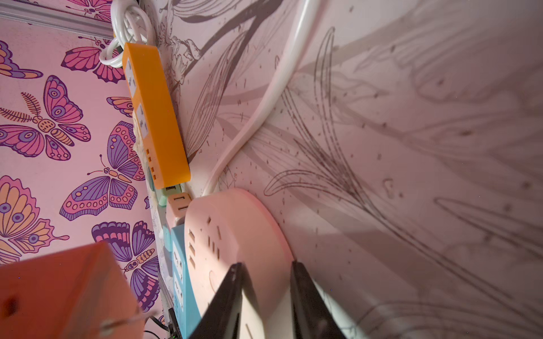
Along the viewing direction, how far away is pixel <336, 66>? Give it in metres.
0.073 m

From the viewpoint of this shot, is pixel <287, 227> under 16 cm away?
Yes

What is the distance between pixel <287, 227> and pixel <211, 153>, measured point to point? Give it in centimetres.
10.2 cm

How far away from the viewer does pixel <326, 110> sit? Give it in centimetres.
7.9 cm

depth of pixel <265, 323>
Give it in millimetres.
88 mm

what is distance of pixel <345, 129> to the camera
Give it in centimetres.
7.4 cm

